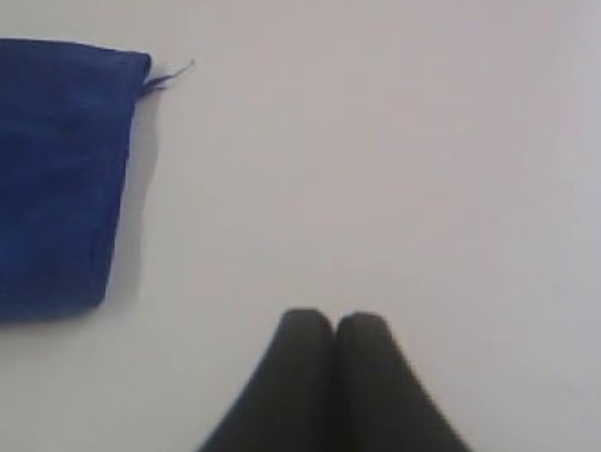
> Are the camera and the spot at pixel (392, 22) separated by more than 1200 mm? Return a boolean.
False
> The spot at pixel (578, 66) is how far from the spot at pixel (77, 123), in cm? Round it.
27 cm or so.
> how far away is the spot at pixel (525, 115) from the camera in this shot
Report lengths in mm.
The spot at pixel (525, 115) sits about 444 mm away.
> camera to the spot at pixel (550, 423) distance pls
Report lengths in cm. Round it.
Its depth is about 31 cm.
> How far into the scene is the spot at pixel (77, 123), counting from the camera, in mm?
Close to 407 mm.
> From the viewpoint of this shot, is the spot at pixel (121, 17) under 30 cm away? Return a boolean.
False
